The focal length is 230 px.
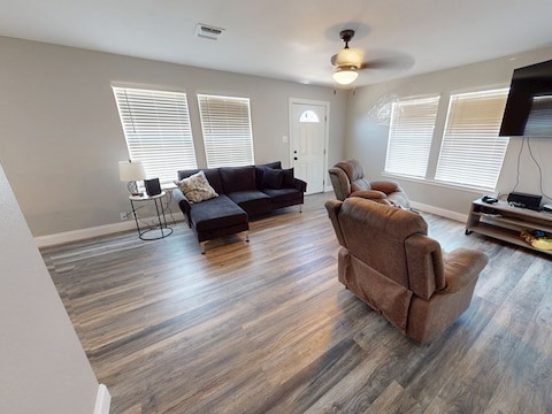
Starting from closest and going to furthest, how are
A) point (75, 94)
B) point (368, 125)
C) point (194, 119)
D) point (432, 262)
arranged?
1. point (432, 262)
2. point (75, 94)
3. point (194, 119)
4. point (368, 125)

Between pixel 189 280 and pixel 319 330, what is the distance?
55.4 inches

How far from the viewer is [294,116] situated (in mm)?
4714

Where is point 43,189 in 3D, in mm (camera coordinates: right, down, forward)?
(-2850, -224, 3284)

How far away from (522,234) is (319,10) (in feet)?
11.4

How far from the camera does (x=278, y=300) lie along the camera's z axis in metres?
2.04

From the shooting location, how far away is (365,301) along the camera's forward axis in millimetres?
1844

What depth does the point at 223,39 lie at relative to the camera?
8.62 feet

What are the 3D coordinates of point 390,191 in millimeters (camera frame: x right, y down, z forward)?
(1884, -250, 3488)

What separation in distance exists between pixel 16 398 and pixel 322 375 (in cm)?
131

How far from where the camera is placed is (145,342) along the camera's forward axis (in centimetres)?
177

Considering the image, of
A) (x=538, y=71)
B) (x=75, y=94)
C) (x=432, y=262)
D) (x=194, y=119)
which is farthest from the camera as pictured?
(x=194, y=119)

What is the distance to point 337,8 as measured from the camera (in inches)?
73.4

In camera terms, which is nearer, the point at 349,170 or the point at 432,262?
the point at 432,262

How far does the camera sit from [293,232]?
3.37 meters

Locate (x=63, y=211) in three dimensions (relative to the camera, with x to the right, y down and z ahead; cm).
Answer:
(-272, 5, 341)

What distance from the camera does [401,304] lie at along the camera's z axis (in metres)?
1.45

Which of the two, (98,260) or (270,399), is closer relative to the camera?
(270,399)

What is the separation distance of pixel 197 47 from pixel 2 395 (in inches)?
128

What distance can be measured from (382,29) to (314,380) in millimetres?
3011

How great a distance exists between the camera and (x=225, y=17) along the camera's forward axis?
2158 mm

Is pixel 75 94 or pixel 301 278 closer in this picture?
pixel 301 278

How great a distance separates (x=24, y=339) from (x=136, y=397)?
31.0 inches
